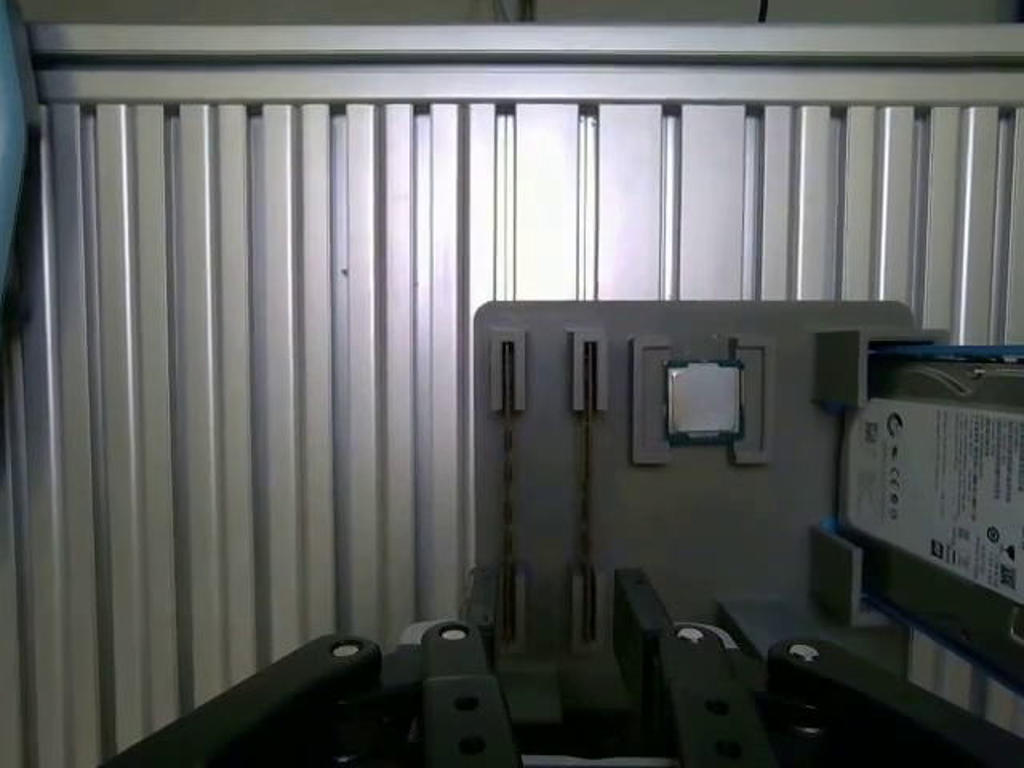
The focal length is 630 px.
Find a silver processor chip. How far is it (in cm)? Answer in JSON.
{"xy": [706, 396], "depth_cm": 28.4}
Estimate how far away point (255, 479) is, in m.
0.307
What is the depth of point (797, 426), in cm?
29.5
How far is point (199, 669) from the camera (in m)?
0.312
